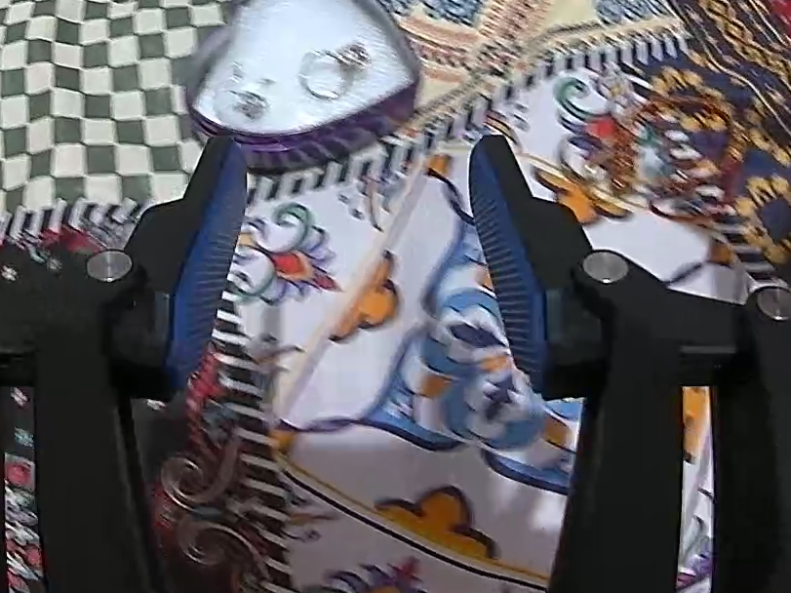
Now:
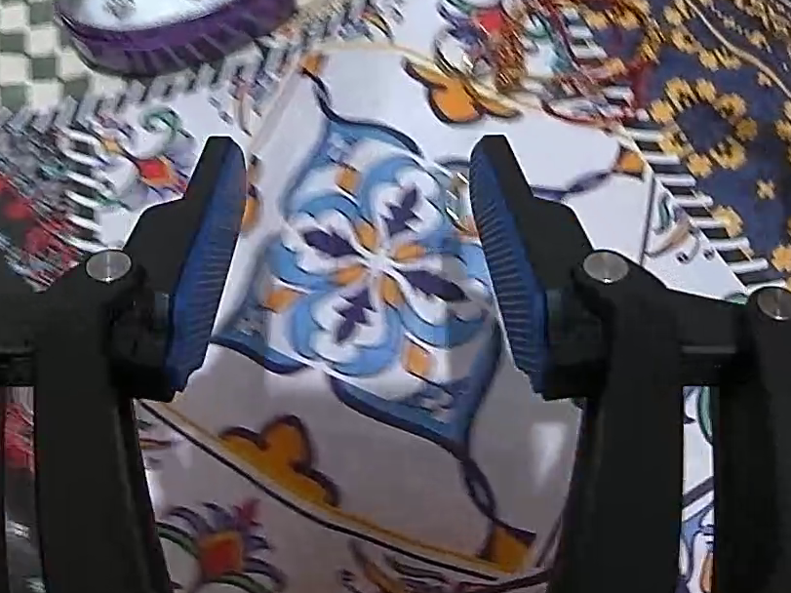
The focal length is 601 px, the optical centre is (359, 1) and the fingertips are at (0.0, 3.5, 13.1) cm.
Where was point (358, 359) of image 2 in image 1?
[506, 434]
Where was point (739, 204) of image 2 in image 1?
out of view
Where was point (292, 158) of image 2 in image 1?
[429, 257]
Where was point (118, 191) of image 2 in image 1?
[255, 284]
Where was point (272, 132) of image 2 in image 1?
[403, 229]
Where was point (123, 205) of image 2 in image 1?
[261, 297]
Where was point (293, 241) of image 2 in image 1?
[440, 334]
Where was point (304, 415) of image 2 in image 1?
[461, 485]
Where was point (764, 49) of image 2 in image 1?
out of view
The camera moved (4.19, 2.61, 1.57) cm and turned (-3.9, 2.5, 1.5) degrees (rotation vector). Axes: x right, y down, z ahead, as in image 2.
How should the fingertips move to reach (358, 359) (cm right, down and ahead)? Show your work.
Same point in image 1: (506, 434)
Lens distortion: too large to triangulate
Depth ~ 13.9 cm
Right of the camera ~ 0.0 cm
Down from the camera ~ 9.5 cm
Offset = (right, down, depth) - fingertips = (0.0, 9.5, 13.9) - (0.0, 3.5, 13.1) = (0.0, 6.0, 0.8) cm
Between the fingers? no
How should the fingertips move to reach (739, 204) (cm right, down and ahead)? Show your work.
Same point in image 1: out of view, so can't triangulate
Depth ~ 15.9 cm
Right of the camera ~ 12.4 cm
Down from the camera ~ 6.6 cm
Offset = (right, down, depth) - fingertips = (12.4, 6.6, 15.9) - (0.0, 3.5, 13.1) = (12.4, 3.1, 2.8) cm
Between the fingers? no
